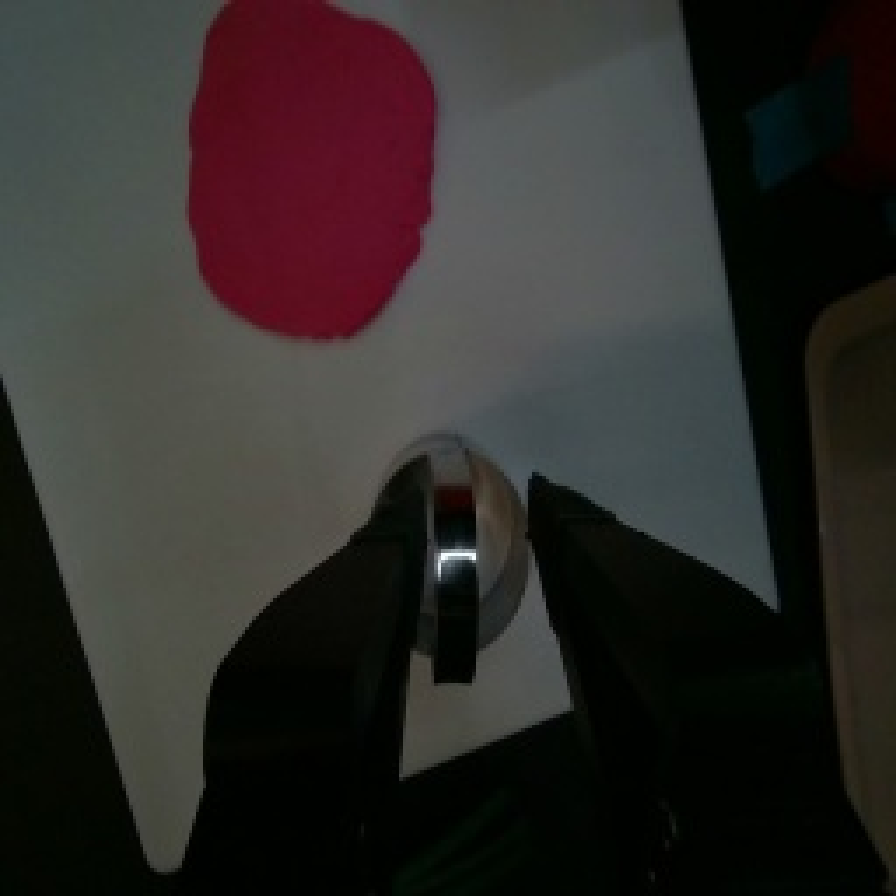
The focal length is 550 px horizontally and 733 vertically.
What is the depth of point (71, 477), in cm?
19.6
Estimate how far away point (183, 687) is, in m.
0.21
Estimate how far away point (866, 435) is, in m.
0.21
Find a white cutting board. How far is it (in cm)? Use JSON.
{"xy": [565, 306], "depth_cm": 20.2}
